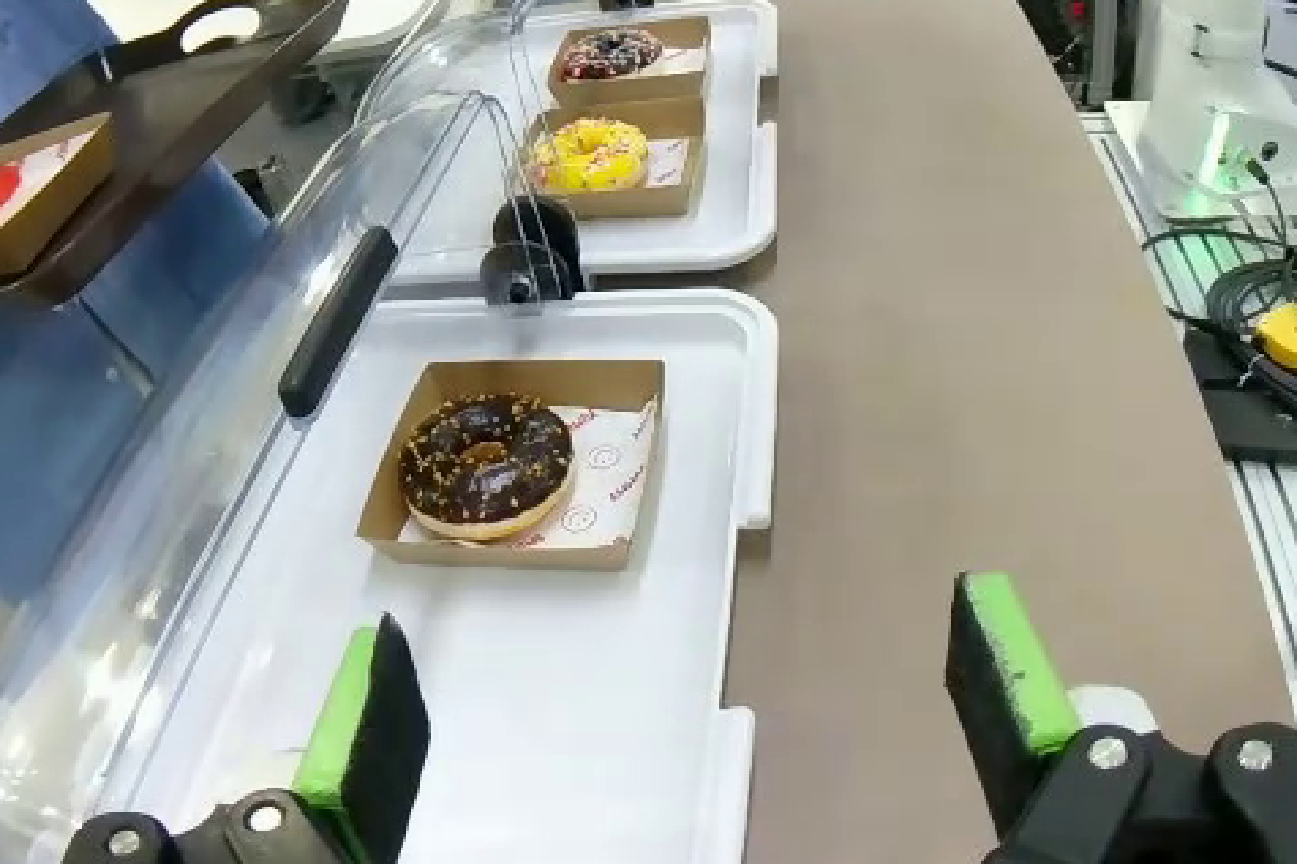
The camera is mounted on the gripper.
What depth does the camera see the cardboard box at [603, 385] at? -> 55.3cm
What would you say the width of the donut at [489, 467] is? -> 9.3cm
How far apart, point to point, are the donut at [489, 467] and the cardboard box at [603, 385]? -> 8.5cm
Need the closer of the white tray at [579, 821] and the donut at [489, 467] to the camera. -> the white tray
